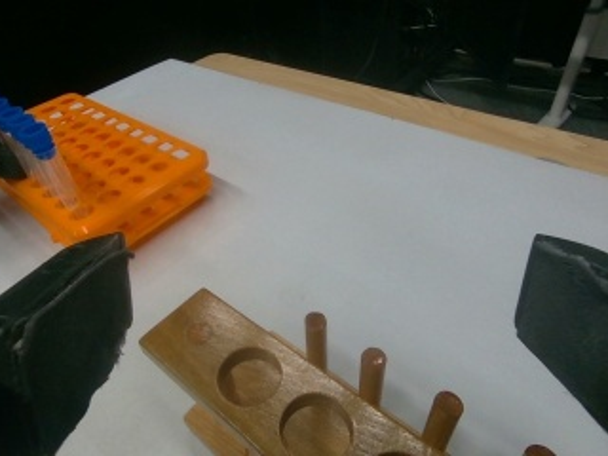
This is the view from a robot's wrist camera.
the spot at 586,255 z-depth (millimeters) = 75
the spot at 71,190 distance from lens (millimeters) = 274
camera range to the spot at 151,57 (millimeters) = 1295
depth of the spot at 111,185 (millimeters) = 309
